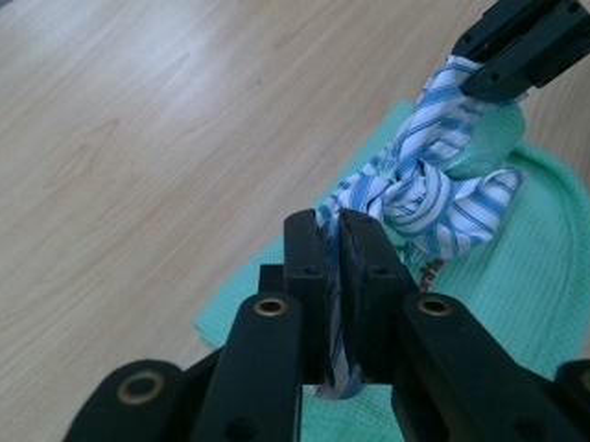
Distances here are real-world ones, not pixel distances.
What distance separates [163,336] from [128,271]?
0.135ft

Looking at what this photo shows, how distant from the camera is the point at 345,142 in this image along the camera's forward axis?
0.768 ft

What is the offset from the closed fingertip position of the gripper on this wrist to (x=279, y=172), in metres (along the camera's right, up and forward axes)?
(-0.016, 0.035, 0.114)

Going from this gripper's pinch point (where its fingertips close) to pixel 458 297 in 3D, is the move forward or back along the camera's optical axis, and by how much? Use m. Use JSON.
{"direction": "forward", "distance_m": 0.068}

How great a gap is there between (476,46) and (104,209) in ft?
0.651

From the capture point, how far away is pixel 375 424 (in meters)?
0.160

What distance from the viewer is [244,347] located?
62 mm

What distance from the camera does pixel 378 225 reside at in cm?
9.3

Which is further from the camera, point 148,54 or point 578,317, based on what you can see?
point 148,54

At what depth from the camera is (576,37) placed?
0.128 metres

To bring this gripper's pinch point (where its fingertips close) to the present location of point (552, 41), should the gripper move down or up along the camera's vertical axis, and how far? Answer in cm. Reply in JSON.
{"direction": "up", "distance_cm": 6.4}

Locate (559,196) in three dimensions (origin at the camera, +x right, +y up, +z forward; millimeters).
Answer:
(131, 12, 200)

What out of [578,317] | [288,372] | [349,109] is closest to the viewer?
[288,372]

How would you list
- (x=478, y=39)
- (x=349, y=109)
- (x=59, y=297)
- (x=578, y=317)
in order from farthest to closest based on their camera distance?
(x=349, y=109)
(x=59, y=297)
(x=578, y=317)
(x=478, y=39)

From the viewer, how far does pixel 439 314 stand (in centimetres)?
6.9

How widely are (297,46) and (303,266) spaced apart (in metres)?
0.235

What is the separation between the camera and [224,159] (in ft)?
0.770

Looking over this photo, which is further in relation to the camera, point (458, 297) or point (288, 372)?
point (458, 297)

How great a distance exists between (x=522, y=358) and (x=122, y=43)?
32.0cm

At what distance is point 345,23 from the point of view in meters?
0.286

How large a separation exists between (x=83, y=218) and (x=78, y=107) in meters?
0.091

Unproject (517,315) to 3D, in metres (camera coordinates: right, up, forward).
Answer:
(0.097, -0.042, 0.177)

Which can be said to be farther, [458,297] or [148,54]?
[148,54]

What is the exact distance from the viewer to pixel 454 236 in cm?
14.6

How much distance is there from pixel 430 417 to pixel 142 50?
0.303 metres

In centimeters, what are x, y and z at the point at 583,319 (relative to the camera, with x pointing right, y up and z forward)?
(12.5, -4.3, 17.5)

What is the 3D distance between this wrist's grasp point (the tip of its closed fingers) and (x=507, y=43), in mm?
99
